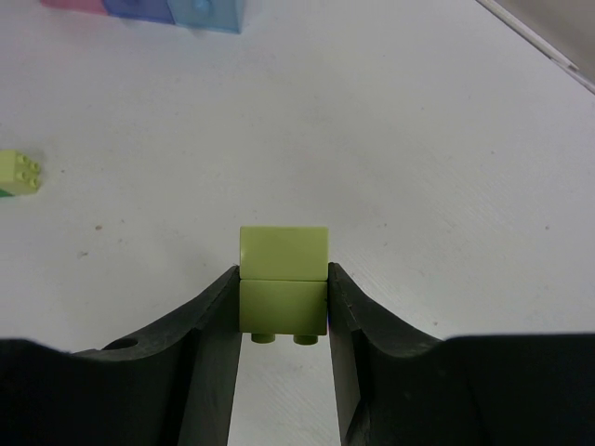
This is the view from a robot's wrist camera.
- Estimate the camera's range to the surface at <577, 254>. [cm]
- 36.0cm
- I want the depth gap: how far behind the surface at <214, 392> is the surface at <155, 37>? [cm]
- 30.5cm
- What is the distance between the camera and the surface at <463, 249>? [cm]
- 35.4cm
